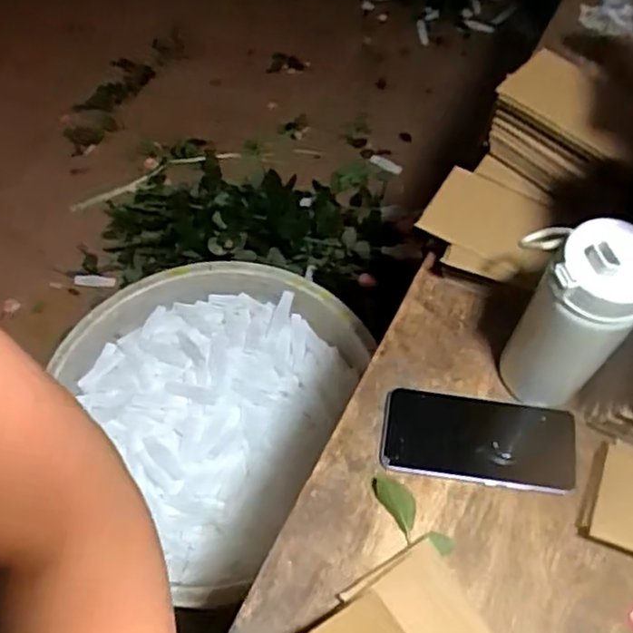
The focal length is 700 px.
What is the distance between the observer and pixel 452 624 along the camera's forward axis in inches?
19.39

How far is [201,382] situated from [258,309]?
0.503 feet

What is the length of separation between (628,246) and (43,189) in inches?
62.94

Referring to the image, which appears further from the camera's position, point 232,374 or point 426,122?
point 426,122

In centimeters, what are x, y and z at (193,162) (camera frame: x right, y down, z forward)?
(-30.1, -37.7, 173.6)

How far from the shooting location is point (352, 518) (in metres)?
0.56

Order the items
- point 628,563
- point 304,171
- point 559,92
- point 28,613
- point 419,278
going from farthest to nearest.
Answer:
point 304,171, point 419,278, point 559,92, point 628,563, point 28,613

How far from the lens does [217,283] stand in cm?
119.0

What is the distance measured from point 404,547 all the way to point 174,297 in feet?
2.51

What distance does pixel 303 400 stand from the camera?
3.796ft

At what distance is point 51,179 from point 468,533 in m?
1.55

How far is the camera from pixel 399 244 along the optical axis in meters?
1.35

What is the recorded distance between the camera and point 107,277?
1583 millimetres

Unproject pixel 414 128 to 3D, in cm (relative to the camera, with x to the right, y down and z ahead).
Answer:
(25.6, -48.8, 182.0)

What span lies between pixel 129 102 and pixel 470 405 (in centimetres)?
154.5

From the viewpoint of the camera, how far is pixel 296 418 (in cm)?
113.9

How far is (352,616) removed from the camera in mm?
488

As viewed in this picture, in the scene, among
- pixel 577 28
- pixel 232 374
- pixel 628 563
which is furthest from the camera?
pixel 232 374

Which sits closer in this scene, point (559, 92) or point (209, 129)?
point (559, 92)

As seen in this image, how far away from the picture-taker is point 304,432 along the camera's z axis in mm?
1140

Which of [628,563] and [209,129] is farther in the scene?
[209,129]

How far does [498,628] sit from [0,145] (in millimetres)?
1849

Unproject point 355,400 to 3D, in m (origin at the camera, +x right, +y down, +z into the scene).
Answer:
(0.034, 0.073, 0.601)
